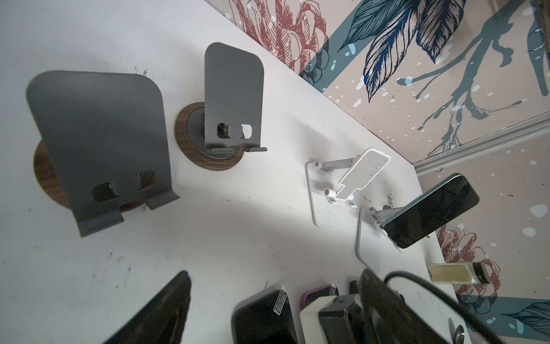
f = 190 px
Moving the grey stand near (95, 143) which way, left or right, would make it less off-centre in the picture? Return JSON. Answer: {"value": "right"}
If I widen the canvas only on the side where the phone lies relative to the gripper, do I extend the left or right edge? Return JSON. Answer: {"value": "right"}
